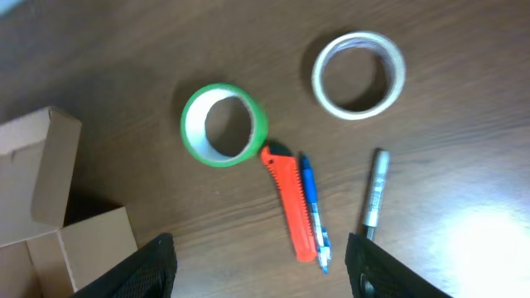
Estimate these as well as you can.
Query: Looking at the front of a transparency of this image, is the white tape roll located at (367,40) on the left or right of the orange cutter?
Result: Right
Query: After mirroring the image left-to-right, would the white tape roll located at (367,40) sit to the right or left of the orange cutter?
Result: Left
